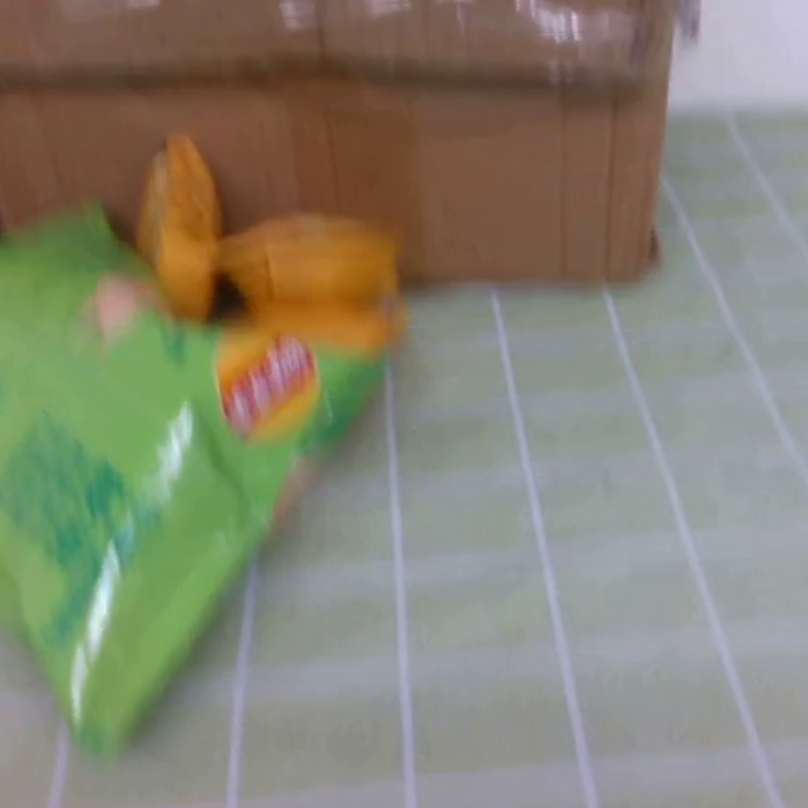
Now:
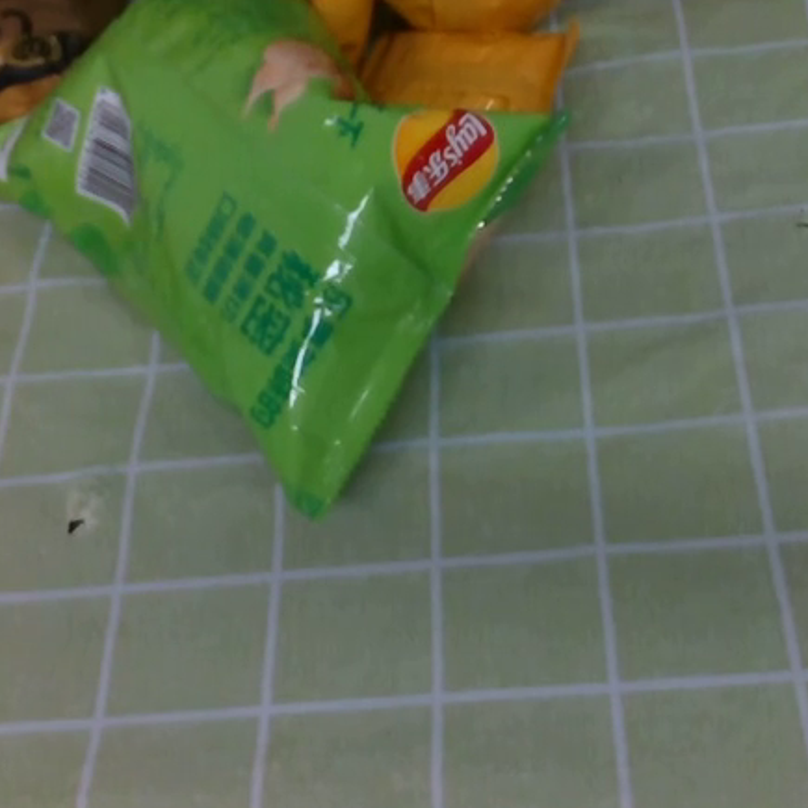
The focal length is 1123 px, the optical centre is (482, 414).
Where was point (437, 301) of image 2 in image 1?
[252, 526]
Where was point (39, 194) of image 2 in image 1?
out of view
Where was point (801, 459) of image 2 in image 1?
[614, 689]
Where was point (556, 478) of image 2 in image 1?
[367, 711]
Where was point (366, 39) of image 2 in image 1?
[207, 310]
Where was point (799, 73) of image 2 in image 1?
[603, 357]
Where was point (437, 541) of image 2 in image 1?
[235, 779]
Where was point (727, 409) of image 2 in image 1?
[541, 642]
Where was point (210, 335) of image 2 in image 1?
[8, 555]
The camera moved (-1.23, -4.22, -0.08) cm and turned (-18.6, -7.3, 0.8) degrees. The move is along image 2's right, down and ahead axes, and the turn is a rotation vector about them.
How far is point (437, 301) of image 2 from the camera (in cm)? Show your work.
In image 1: (252, 526)
Lens distortion: small
Corrected for the turn = (252, 526) rotated by (18.6, 7.3, -0.8) degrees = (395, 160)
Disparity in y = 160 - 301 = -141 px
Pixels from centre = 160 - 414 = -254 px
Depth = (focal length · move down - pixels from centre · move ahead) / disparity = (1123 · (-4.22) - (-254) · (-0.08)) / (-141) = (-4739.06 - 20.32) / (-141) = -4759.38 / (-141) = 33.8 cm
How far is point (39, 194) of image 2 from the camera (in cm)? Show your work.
In image 1: out of view, so can't triangulate
Depth by eye ≈ 40.0 cm
